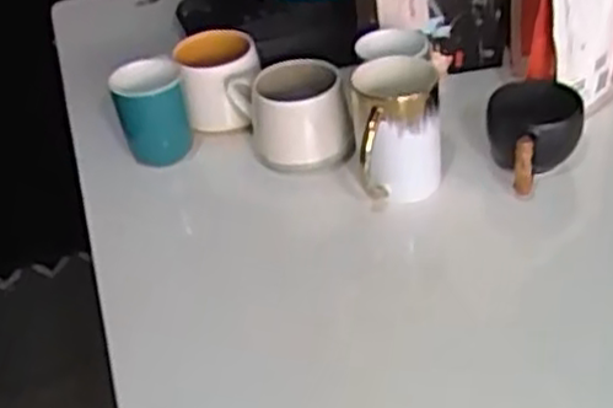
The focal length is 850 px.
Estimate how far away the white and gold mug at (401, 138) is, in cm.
70.7
